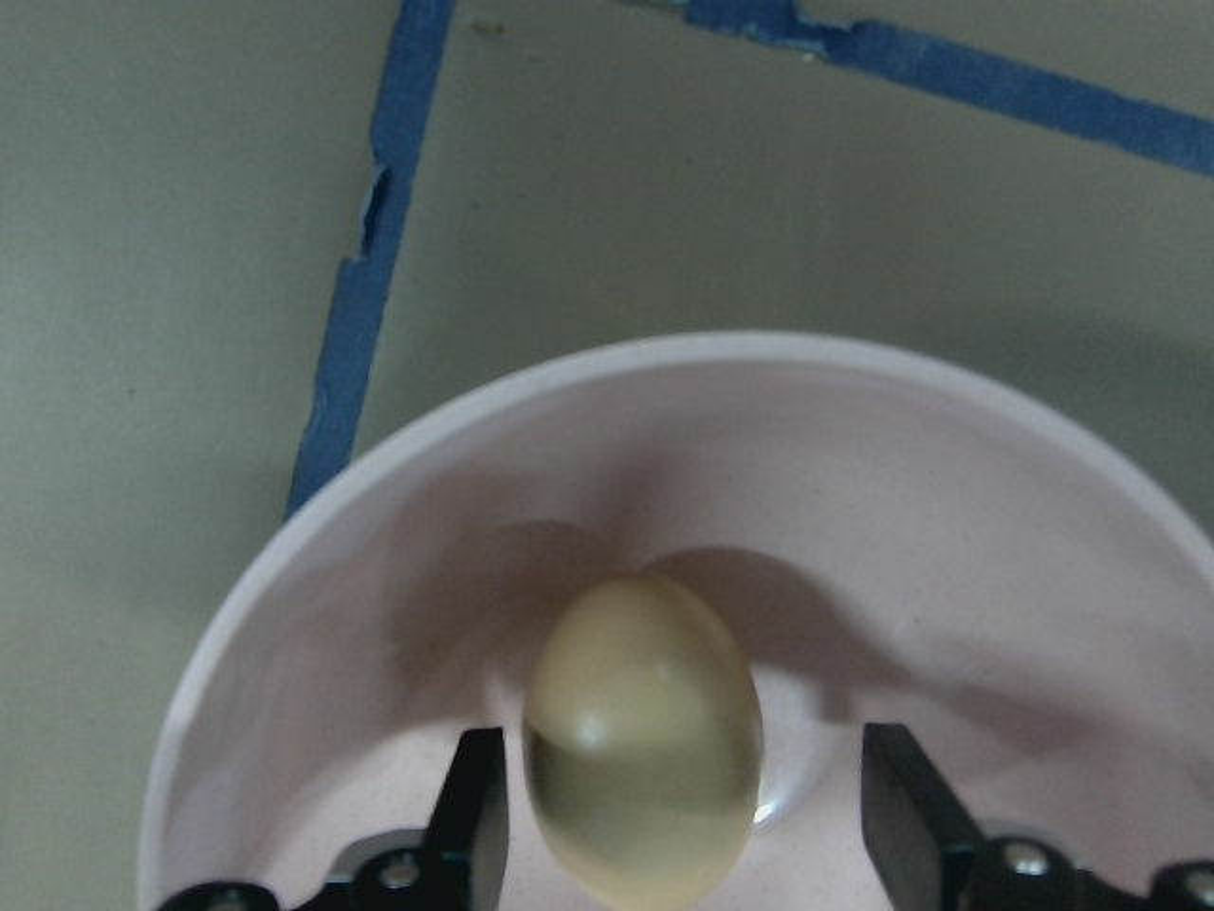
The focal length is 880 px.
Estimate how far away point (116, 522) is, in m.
0.173
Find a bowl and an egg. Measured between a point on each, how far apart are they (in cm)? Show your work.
Bowl: at (924, 551), depth ≈ 15.2 cm
Egg: at (642, 725), depth ≈ 13.8 cm
Difference in the image plane ≈ 5.6 cm
Depth difference = 15.2 − 13.8 = 1.4 cm
Distance = √(difference in the image plane² + depth difference²) = √(5.6² + 1.4²) = 5.8 cm
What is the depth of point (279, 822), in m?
0.128
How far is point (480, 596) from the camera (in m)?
0.158
